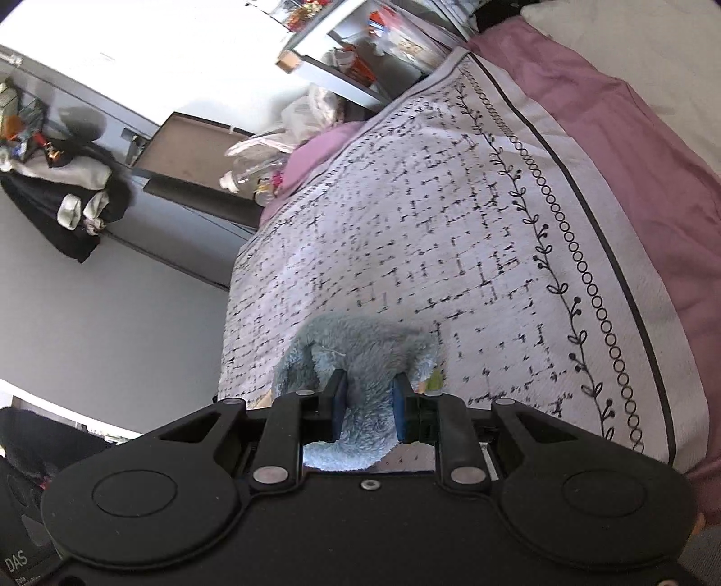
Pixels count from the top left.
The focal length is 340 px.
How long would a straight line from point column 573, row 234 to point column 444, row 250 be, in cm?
14 cm

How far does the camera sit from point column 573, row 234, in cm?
26 cm

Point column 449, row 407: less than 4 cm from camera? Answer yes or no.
no

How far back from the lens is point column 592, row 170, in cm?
25 cm

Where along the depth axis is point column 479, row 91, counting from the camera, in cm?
41 cm

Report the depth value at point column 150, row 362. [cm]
133 cm

